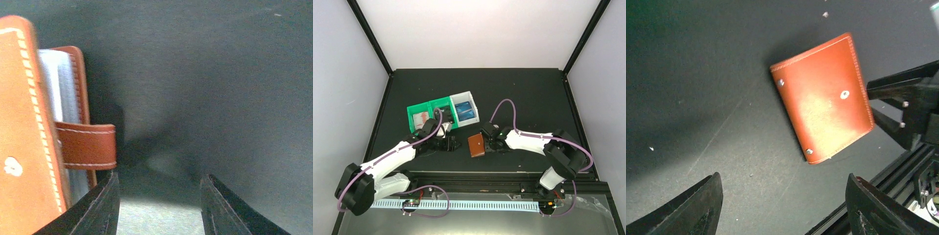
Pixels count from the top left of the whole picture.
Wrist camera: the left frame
Q1. alignment move for the greyish pockets @ <61, 93>? Roughly is fine.
A1. 4 centimetres left and 5 centimetres up, roughly.

